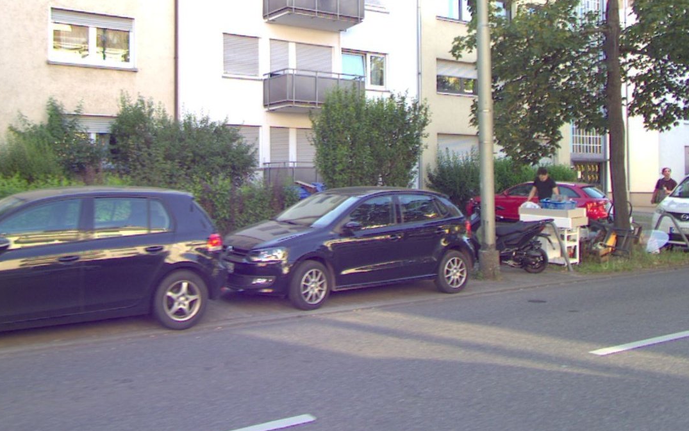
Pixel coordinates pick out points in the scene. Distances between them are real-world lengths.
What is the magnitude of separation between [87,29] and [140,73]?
1864 millimetres

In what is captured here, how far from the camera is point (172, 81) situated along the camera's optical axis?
17866mm

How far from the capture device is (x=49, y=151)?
1473 cm

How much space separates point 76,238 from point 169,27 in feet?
43.5

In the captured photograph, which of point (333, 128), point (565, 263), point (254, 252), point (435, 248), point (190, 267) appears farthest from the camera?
point (333, 128)

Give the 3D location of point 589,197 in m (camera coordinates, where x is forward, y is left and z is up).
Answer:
(20.35, -7.28, 0.56)

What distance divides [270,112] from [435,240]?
12.1m

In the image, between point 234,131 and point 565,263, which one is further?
point 234,131

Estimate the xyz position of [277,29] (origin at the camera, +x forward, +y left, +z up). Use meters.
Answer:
(20.17, 2.20, 5.81)

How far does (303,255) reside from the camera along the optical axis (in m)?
8.17

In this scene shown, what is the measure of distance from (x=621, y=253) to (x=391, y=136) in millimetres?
4900

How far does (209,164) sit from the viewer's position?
14353 mm

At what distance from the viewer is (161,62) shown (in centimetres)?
1773

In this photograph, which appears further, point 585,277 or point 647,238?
point 647,238

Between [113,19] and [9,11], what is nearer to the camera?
[9,11]

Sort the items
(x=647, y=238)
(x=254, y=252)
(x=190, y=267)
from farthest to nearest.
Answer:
(x=647, y=238) → (x=254, y=252) → (x=190, y=267)

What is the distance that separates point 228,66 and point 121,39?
3448 millimetres

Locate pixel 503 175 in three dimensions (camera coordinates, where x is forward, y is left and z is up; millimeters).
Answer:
(25466, -6033, 1534)

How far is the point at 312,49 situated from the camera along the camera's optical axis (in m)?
21.2

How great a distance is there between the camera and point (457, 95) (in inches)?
997

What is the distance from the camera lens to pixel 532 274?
10852mm

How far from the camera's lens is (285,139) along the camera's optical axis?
67.7 feet

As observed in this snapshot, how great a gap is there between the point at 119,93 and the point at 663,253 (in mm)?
12238
